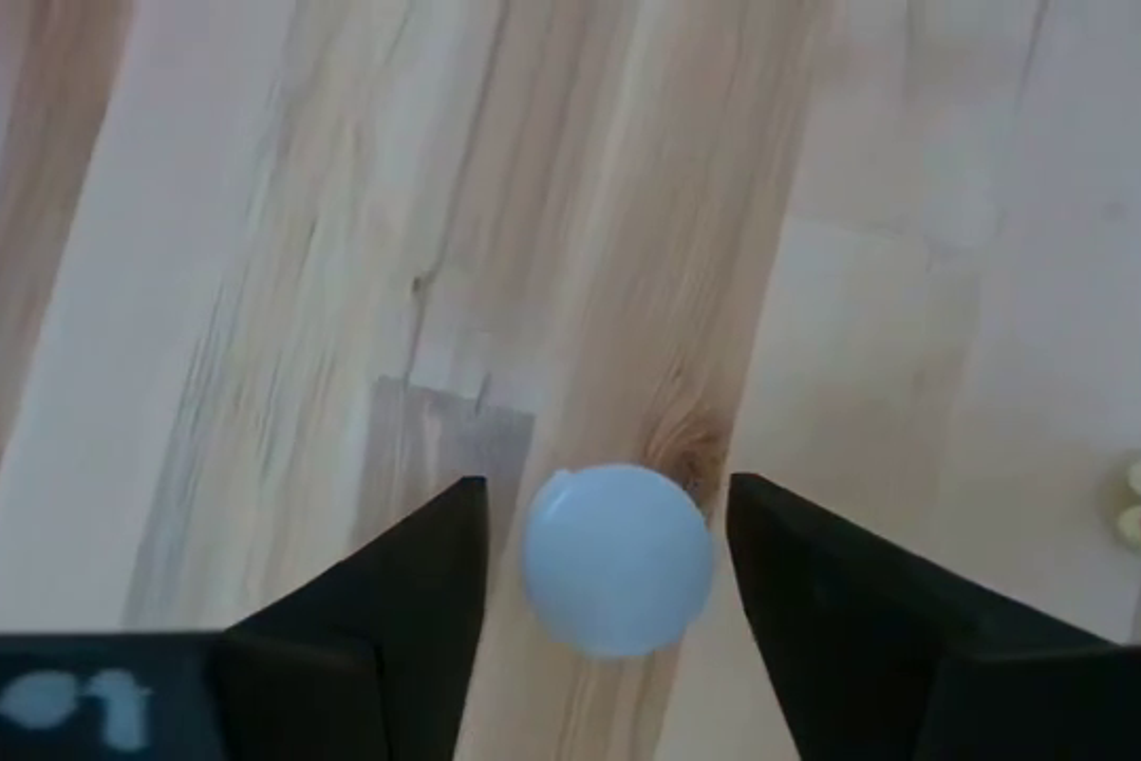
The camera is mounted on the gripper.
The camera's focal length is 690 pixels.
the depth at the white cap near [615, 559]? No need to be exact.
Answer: approximately 0.09 m
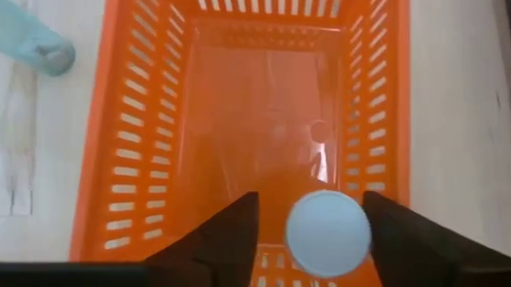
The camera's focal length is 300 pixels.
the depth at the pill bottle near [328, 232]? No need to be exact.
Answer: approximately 0.08 m
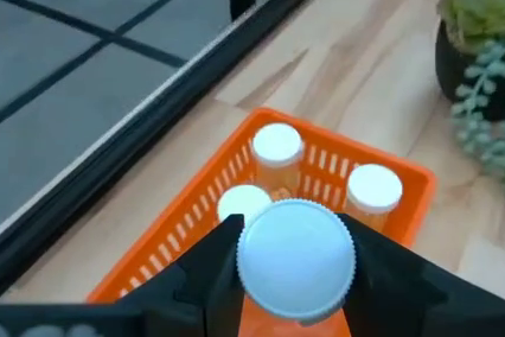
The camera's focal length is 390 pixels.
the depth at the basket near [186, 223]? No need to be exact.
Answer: approximately 0.20 m
